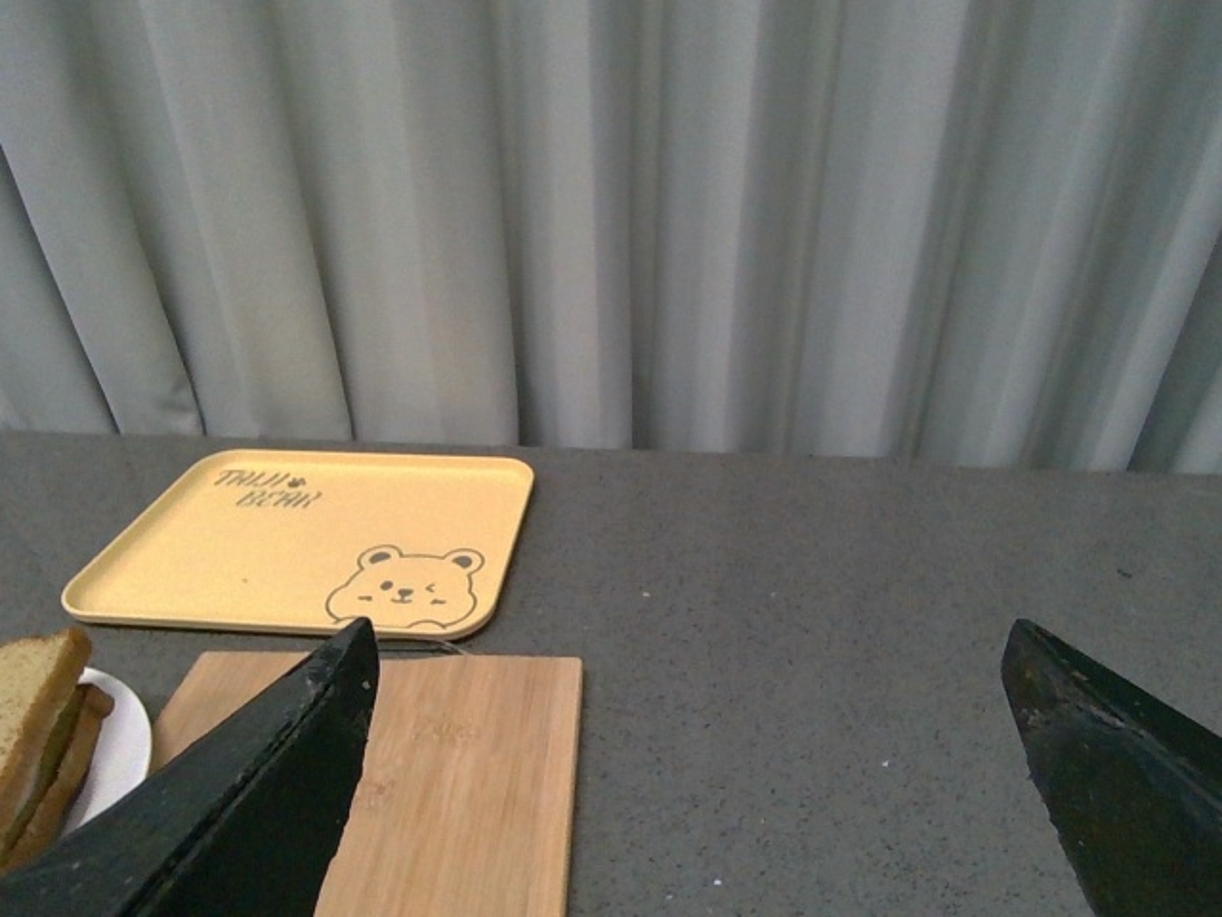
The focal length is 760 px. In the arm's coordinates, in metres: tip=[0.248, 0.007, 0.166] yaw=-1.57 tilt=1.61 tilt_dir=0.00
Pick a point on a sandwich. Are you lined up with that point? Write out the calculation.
Sandwich: at (41, 738)
Where the gripper would land if lowered straight down: below the image
Offset right in the image ~ -0.283 m
Offset up in the image ~ 0.176 m
Image right, in the arm's axes = (cos(yaw), sin(yaw)) = (cos(-1.57), sin(-1.57)) = (0.001, -1.000)
Image up, in the arm's axes = (-sin(yaw), cos(yaw)) = (1.000, 0.001)
Move = offset right * image right + offset up * image up = -0.283 * (0.001, -1.000) + 0.176 * (1.000, 0.001) = (0.176, 0.283) m
Goal = tip + move = (0.248, 0.007) + (0.176, 0.283) = (0.424, 0.290) m
Distance to move = sqrt(0.176**2 + 0.283**2) = 0.333 m
Lined up (within 0.02 m)? 0.333 >= 0.02, so no
